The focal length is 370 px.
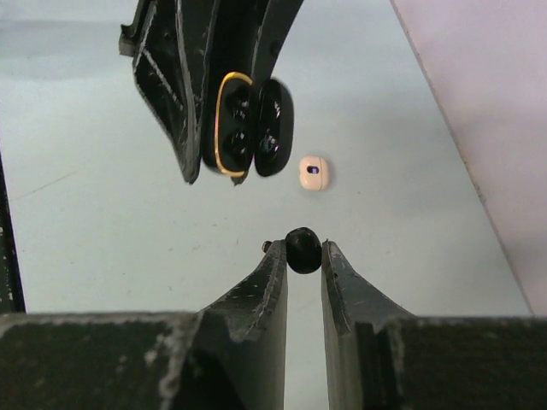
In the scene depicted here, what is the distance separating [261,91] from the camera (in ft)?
0.667

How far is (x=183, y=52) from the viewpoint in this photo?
191mm

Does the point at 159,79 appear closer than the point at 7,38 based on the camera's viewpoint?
Yes

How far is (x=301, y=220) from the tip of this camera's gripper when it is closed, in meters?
0.393

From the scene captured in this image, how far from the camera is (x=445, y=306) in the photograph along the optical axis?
22.04 inches

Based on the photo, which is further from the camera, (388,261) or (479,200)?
(479,200)

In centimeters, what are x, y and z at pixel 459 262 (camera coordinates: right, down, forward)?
(31.5, 9.8, 59.5)

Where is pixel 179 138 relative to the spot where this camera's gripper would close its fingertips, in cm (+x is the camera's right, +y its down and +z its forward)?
(-6.7, -5.5, 6.6)

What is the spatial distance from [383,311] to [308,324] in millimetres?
438

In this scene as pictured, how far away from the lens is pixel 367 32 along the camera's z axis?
0.713m

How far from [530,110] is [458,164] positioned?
152mm

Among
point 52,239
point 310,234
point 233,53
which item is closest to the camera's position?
point 310,234

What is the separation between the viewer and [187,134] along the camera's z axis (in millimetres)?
209

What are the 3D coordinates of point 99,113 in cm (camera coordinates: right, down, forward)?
(-23.0, -12.3, 51.2)

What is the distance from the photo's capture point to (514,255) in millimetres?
626

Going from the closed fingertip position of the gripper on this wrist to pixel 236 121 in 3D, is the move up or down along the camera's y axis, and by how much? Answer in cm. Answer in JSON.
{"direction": "up", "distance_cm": 6.2}

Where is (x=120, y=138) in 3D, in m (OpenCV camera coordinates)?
(-0.201, -0.088, 0.508)

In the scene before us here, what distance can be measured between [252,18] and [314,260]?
14.4 cm

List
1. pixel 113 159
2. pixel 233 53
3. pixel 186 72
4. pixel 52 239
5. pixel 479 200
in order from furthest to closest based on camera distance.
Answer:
pixel 479 200 → pixel 113 159 → pixel 52 239 → pixel 233 53 → pixel 186 72

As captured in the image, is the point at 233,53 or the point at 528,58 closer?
the point at 233,53

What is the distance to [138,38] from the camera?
227 mm

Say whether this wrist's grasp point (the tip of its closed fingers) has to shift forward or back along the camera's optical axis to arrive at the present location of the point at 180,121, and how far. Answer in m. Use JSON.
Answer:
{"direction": "forward", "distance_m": 0.065}

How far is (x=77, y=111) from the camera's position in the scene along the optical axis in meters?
0.505

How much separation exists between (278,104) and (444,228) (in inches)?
20.34

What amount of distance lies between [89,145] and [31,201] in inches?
3.72

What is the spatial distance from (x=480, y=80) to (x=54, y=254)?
704 millimetres

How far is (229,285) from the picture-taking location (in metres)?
0.482
